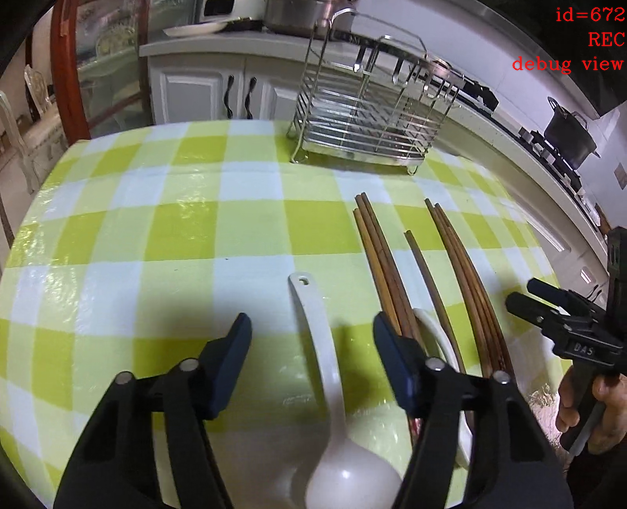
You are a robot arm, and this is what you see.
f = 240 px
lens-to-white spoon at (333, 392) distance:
0.114 meters
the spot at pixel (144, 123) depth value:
0.739 meters
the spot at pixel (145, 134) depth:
0.229 meters
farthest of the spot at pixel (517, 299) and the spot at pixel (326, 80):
The spot at pixel (326, 80)
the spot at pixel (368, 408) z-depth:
0.126 meters
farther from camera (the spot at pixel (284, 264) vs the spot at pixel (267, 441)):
The spot at pixel (284, 264)
